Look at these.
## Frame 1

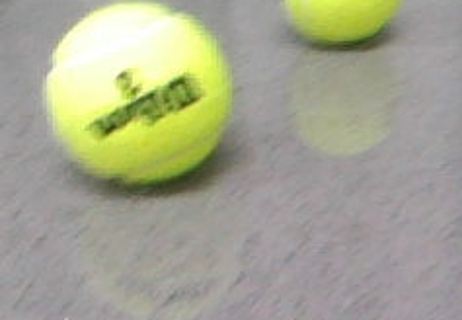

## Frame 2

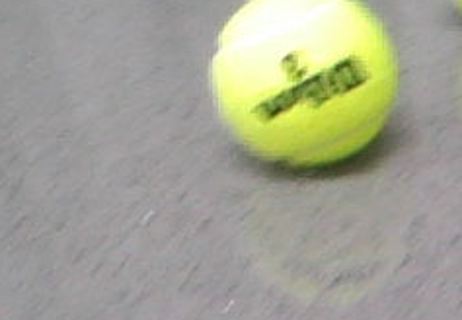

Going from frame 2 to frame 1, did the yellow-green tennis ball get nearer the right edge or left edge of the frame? left edge
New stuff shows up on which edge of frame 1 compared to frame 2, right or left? right
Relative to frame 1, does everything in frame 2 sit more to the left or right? right
